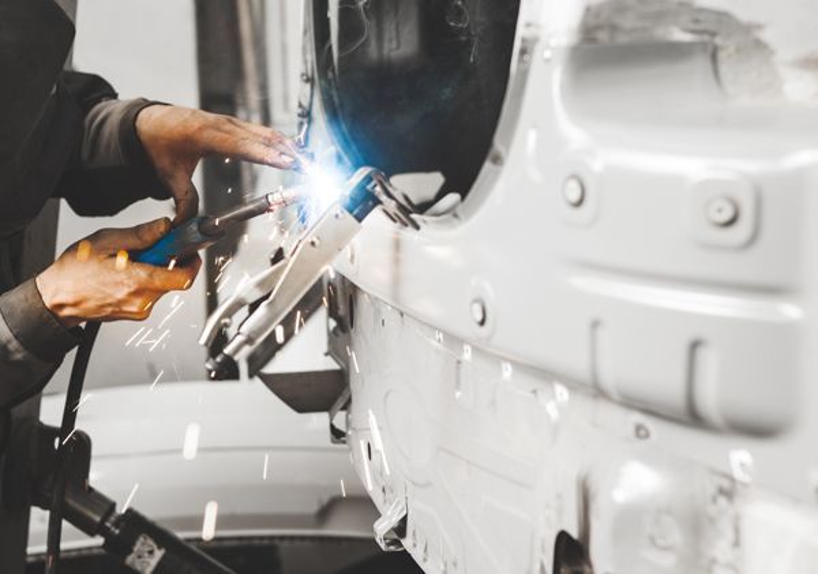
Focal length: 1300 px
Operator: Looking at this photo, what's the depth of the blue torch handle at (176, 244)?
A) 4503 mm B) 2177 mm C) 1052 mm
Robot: C)
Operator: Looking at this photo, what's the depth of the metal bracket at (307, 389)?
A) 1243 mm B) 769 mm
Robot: A)
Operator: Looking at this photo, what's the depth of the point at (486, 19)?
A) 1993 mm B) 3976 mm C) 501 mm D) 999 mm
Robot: D)
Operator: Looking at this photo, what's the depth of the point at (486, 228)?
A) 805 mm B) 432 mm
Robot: A)
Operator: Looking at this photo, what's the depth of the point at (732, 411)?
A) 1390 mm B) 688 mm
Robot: B)
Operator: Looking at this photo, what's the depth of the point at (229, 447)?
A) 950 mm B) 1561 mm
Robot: B)
